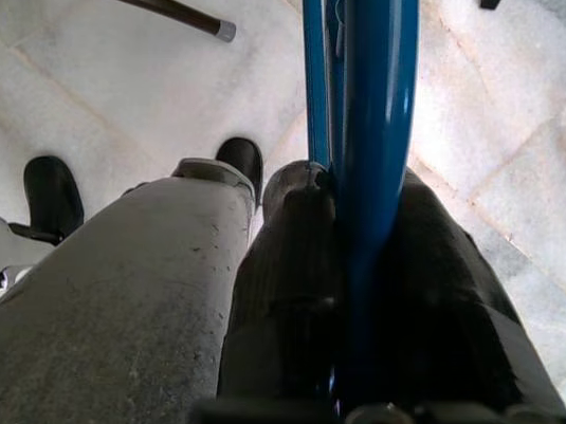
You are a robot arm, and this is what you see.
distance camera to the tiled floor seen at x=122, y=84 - 22.8 in.
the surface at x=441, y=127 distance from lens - 23.8 in.
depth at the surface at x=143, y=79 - 22.8 in.
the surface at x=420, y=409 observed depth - 2.6 in.
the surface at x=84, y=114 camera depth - 23.1 in.
